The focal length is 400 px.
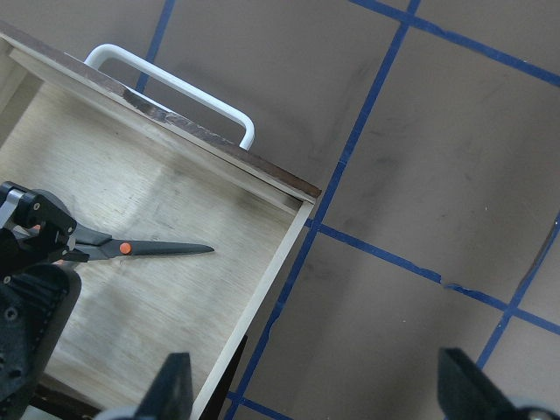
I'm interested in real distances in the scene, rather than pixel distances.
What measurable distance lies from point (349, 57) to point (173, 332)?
33.0 cm

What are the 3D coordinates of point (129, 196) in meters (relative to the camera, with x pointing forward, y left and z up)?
(0.387, 0.148, 0.011)

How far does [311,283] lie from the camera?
471 millimetres

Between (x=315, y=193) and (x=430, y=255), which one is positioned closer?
(x=315, y=193)

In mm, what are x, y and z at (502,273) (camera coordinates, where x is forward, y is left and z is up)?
(448, -241, -73)

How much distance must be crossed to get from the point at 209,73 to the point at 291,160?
133 mm

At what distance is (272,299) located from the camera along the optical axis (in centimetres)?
47.9

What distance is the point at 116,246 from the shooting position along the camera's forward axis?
0.377 m

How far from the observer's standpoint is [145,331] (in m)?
0.373

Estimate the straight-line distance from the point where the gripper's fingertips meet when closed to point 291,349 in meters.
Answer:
0.344

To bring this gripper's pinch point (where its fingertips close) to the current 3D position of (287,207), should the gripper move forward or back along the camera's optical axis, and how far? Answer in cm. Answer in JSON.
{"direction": "forward", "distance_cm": 20.5}

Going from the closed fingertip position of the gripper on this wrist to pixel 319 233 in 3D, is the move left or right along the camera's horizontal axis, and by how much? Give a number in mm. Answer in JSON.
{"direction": "right", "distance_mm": 29}

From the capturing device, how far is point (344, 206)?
1.493 ft

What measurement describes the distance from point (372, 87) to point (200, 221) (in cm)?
23.0

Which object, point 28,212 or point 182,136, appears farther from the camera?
point 182,136

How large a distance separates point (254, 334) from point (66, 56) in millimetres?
349

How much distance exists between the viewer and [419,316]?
18.27 inches

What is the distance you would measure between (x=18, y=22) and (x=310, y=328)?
1.612 ft

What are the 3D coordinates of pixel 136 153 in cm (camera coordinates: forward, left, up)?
(39.3, 14.4, 5.2)

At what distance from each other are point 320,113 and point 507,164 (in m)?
0.207

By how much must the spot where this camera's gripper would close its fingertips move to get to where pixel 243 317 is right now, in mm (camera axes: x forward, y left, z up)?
(193, 47, -35)

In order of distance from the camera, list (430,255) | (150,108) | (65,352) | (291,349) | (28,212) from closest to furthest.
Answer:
(28,212) → (150,108) → (65,352) → (430,255) → (291,349)

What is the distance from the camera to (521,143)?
428mm

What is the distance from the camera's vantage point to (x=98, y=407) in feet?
1.019

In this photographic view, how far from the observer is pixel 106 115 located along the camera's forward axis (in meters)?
0.395

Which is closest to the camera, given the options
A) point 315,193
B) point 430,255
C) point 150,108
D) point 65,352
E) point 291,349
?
point 315,193
